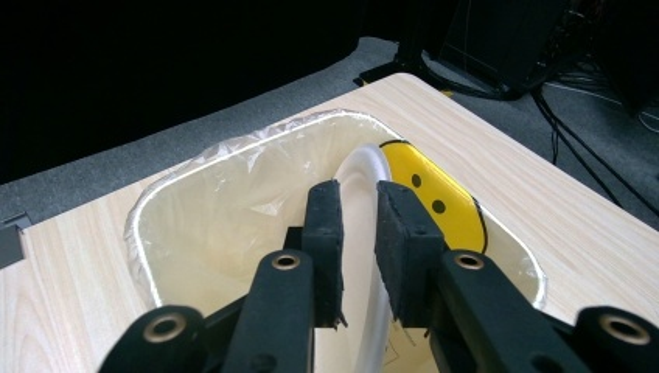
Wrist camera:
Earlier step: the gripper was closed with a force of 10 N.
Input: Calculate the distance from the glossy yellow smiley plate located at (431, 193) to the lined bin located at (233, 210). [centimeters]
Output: 12.3
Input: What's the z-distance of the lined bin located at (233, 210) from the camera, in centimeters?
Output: 21.7
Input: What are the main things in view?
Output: A black gripper holding a pale curved object, a plastic-lined bin, a yellow item with black dots, a light wooden table, and dark cables on a grey carpet.
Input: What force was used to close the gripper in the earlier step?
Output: The gripper was closed with a force of 10 N.
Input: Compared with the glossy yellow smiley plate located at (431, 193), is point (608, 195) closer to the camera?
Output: nope
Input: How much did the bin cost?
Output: Can't tell from the photo.
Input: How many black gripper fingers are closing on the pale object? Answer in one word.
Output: Two
